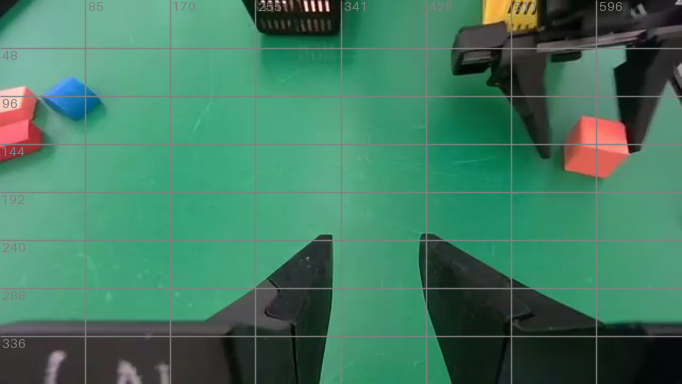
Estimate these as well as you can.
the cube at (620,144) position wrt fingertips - right: 0.182 meters, up: 0.007 meters, forward: 0.140 meters
